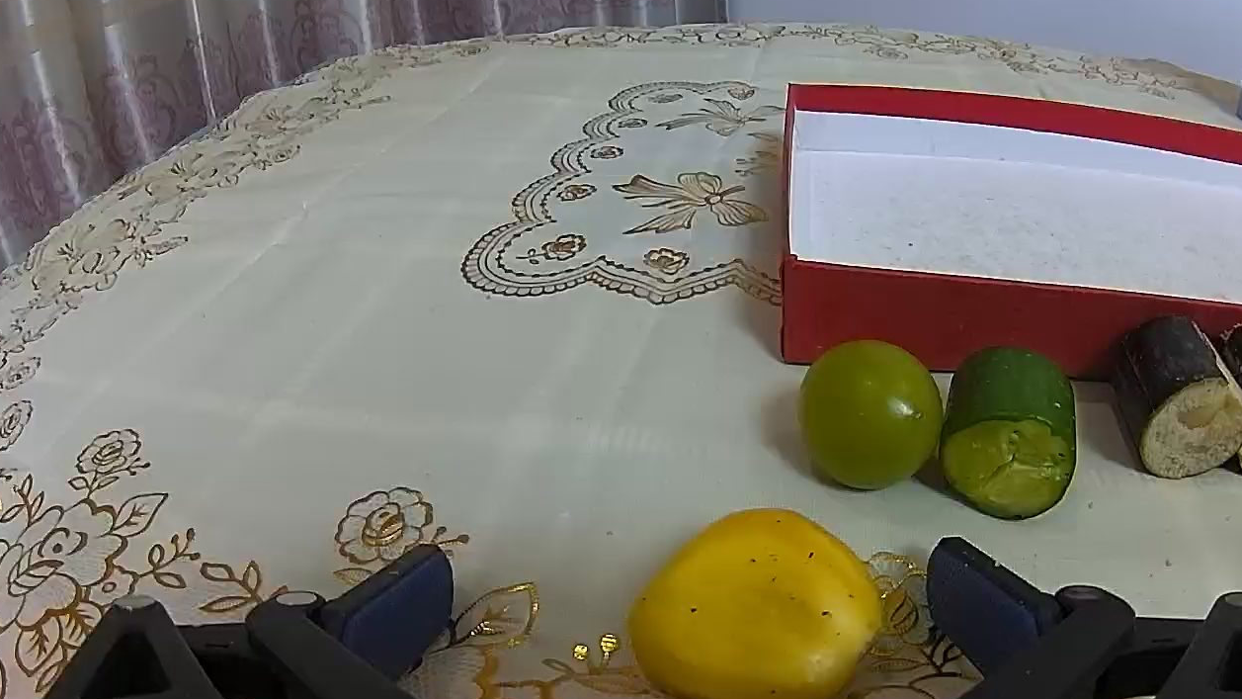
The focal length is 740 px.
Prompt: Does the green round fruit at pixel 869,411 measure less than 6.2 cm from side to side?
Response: Yes

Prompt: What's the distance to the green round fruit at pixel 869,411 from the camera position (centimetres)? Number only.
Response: 15.9

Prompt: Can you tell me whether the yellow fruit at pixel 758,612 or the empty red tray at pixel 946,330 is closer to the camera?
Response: yellow fruit

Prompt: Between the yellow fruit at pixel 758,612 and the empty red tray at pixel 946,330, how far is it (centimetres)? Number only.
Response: 11.1

